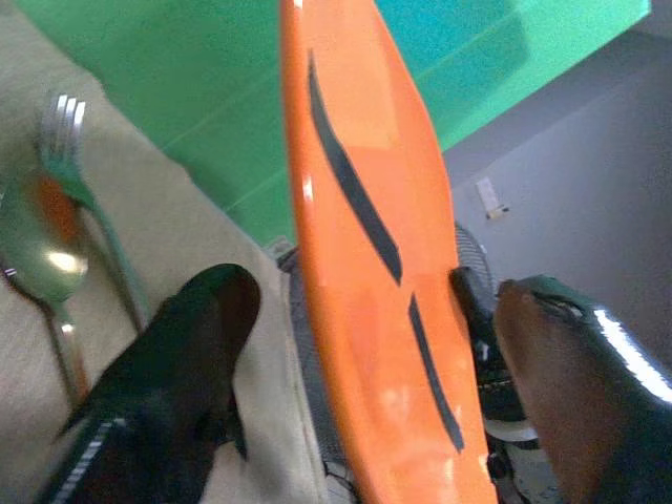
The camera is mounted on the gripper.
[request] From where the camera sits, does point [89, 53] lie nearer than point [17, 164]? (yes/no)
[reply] no
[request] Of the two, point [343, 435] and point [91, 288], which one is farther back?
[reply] Probably point [91, 288].
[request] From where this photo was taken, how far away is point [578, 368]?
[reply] About 0.071 m from the camera.
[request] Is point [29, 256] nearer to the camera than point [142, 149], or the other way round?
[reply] Point [29, 256] is closer.
